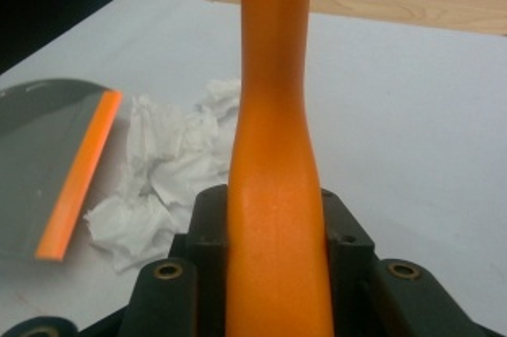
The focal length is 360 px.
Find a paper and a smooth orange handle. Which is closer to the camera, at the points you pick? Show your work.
Paper: at (178, 147), depth ≈ 26.4 cm
Smooth orange handle: at (279, 331), depth ≈ 6.9 cm
Compare the depths: 6.9 < 26.4
Closer to the camera: smooth orange handle
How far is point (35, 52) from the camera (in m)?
0.511
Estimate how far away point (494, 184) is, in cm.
21.7
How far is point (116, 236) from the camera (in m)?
0.235
